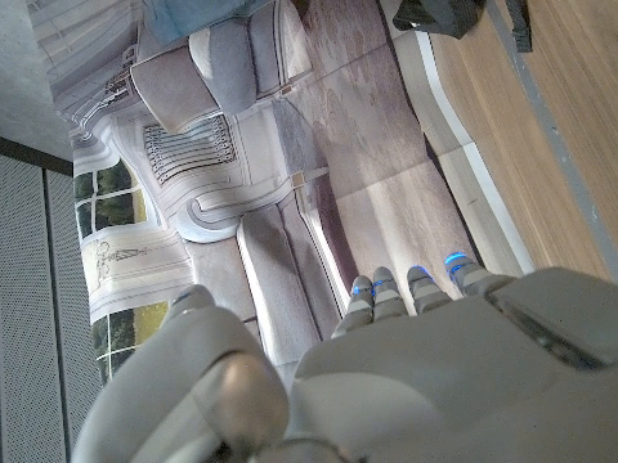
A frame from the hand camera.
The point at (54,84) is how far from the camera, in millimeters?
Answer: 844 mm
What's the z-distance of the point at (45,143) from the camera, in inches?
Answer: 53.6 in
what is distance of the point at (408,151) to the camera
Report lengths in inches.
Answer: 18.7 in
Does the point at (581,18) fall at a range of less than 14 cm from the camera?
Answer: No
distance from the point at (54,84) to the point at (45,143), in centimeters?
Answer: 71.8 cm
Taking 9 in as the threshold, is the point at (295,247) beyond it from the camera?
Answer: Yes
